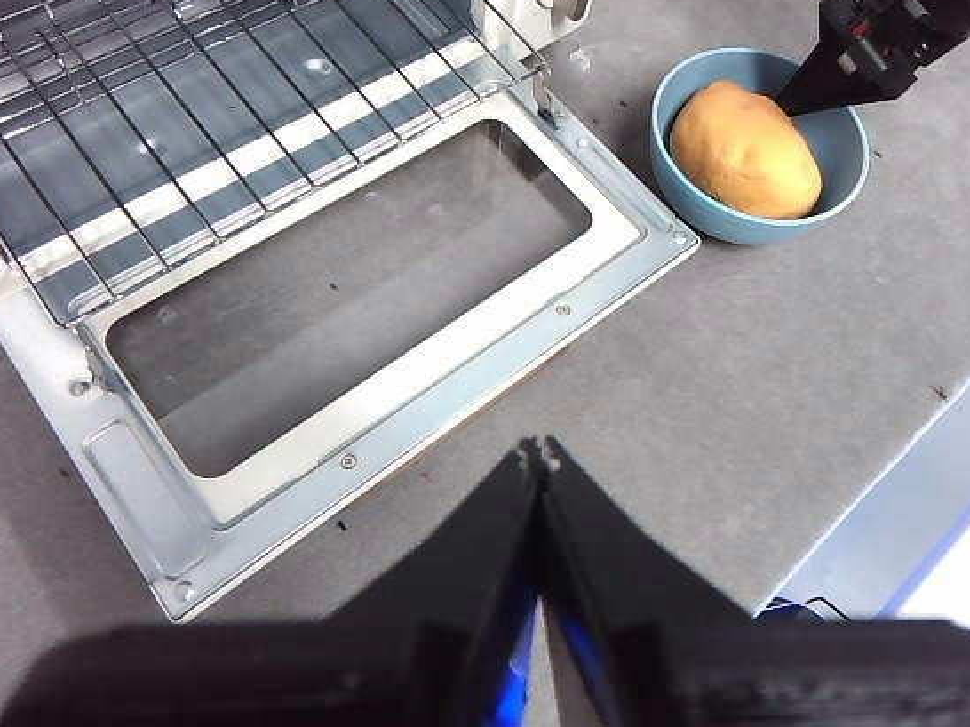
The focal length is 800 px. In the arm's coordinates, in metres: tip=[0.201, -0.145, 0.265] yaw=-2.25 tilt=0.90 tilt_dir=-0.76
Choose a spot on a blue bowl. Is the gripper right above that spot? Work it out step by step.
Blue bowl: pixel (834, 132)
Where the gripper would land: (478, 685)
Offset right in the picture ≈ 0.190 m
Offset up in the picture ≈ 0.282 m
Picture right, in the arm's axes = (cos(yaw), sin(yaw)) = (cos(-2.25), sin(-2.25)) = (-0.628, -0.778)
Picture up, in the arm's axes = (-sin(yaw), cos(yaw)) = (0.778, -0.628)
Move = offset right × picture right + offset up × picture up = 0.190 × (-0.628, -0.778) + 0.282 × (0.778, -0.628) = (0.100, -0.325) m
New position = tip + move = (0.201, -0.145) + (0.100, -0.325) = (0.301, -0.470) m
Distance to move = √(0.100² + (-0.325)²) = 0.340 m
Lined up (within 0.02 m)? 0.340 ≥ 0.02, so no
